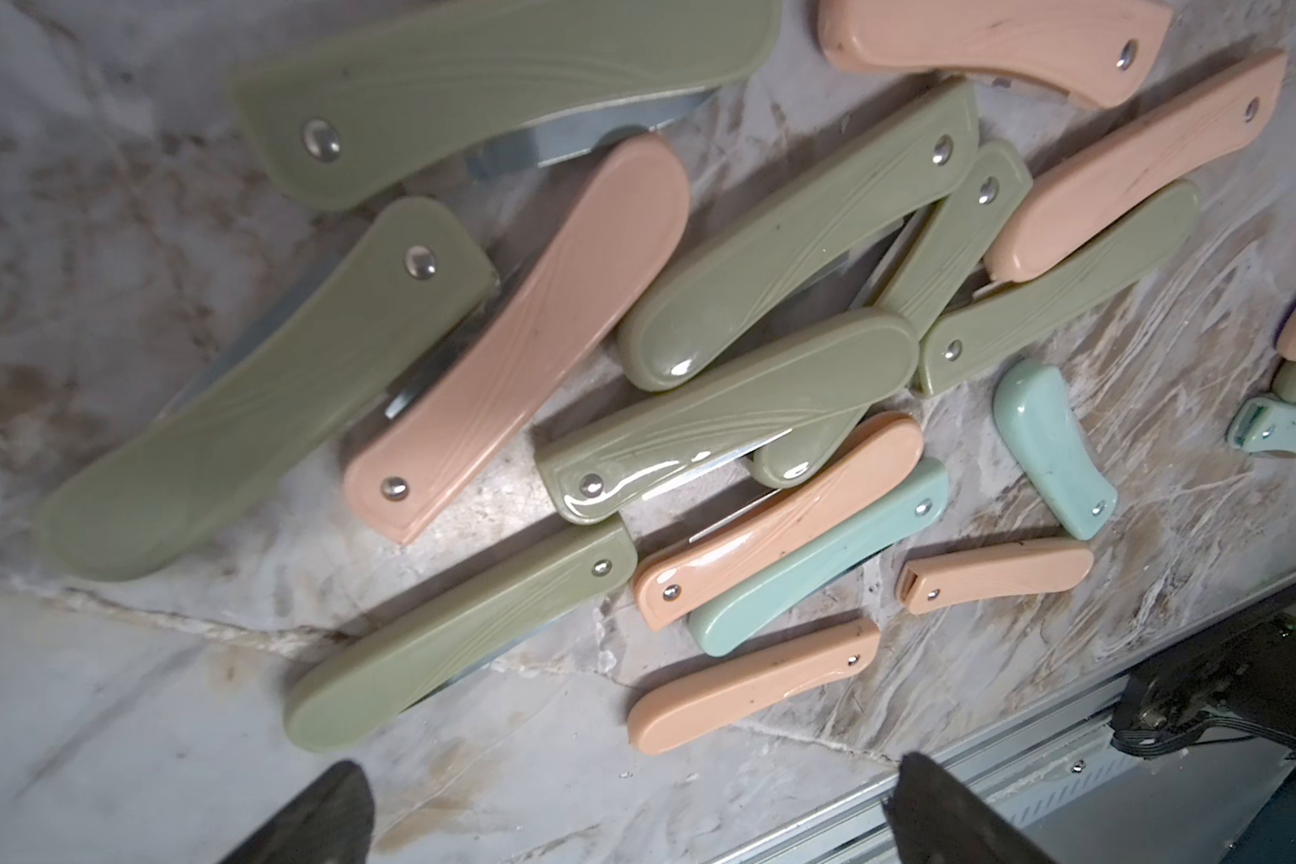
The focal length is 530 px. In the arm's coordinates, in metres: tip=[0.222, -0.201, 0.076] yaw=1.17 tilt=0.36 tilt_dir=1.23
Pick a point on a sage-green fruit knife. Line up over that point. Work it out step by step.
Sage-green fruit knife: pixel (454, 633)
Spot straight below the gripper: (559, 597)
Gap right in the picture: about -0.027 m
Gap up in the picture: about -0.003 m
Picture right, in the arm's axes = (cos(yaw), sin(yaw)) = (cos(1.17), sin(1.17)) = (0.390, 0.921)
Picture up, in the arm's axes = (-sin(yaw), cos(yaw)) = (-0.921, 0.390)
Move = gap right * picture right + gap up * picture up = -0.027 * (0.390, 0.921) + (-0.003) * (-0.921, 0.390) = (-0.008, -0.026) m
Goal = tip + move = (0.222, -0.201) + (-0.008, -0.026) = (0.214, -0.227) m
Distance to move = sqrt((-0.008)^2 + (-0.026)^2) = 0.027 m
Lined up already (within 0.02 m)? 0.027 >= 0.02, so no
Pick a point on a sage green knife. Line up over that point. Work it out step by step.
Sage green knife: pixel (905, 164)
Spot straight below the gripper: (559, 597)
Gap right in the picture: about 0.086 m
Gap up in the picture: about 0.096 m
Picture right, in the arm's axes = (cos(yaw), sin(yaw)) = (cos(1.17), sin(1.17)) = (0.390, 0.921)
Picture up, in the arm's axes = (-sin(yaw), cos(yaw)) = (-0.921, 0.390)
Move = gap right * picture right + gap up * picture up = 0.086 * (0.390, 0.921) + 0.096 * (-0.921, 0.390) = (-0.055, 0.117) m
Goal = tip + move = (0.222, -0.201) + (-0.055, 0.117) = (0.167, -0.084) m
Distance to move = sqrt((-0.055)^2 + 0.117^2) = 0.129 m
Lined up already (within 0.02 m)? 0.129 >= 0.02, so no
